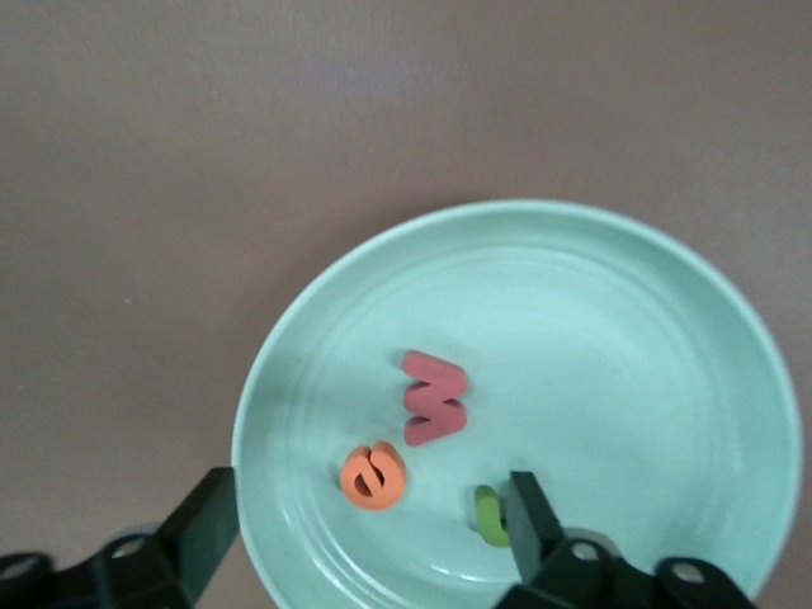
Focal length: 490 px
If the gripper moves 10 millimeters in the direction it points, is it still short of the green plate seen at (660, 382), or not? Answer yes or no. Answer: yes
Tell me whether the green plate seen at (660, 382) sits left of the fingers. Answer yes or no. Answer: no
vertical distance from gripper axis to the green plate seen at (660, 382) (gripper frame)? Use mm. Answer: Offset is 29 millimeters up.
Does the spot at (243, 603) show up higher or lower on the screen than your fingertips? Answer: In the photo, the spot at (243, 603) appears lower than the fingertips.
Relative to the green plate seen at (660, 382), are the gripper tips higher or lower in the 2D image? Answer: The gripper tips are lower in the 2D image.
